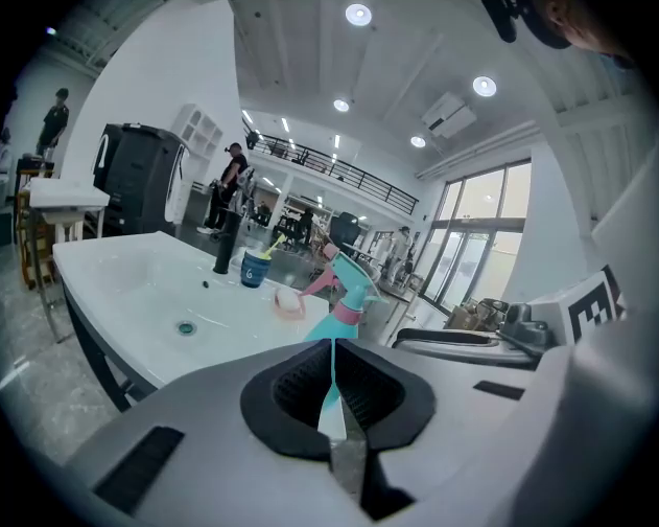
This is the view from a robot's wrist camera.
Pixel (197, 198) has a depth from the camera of 2.20 m.
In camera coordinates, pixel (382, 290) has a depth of 1.57 m.
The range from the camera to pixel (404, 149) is 4.57 m.
